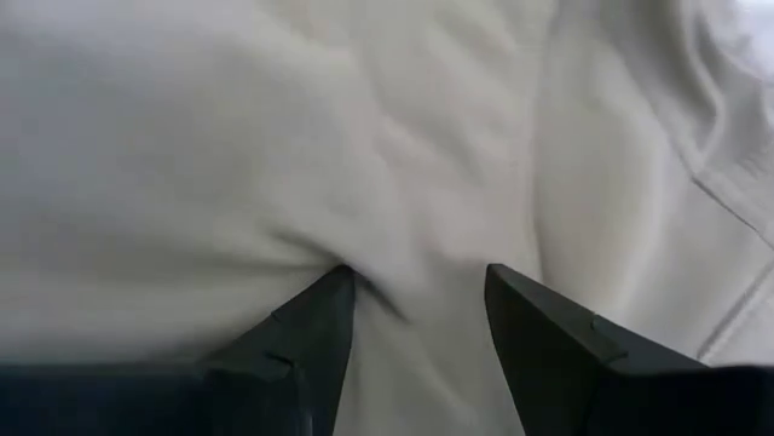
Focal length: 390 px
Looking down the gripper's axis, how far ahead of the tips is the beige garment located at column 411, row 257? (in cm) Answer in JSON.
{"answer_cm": 0.7}
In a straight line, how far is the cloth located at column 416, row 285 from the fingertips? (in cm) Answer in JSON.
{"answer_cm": 0.6}
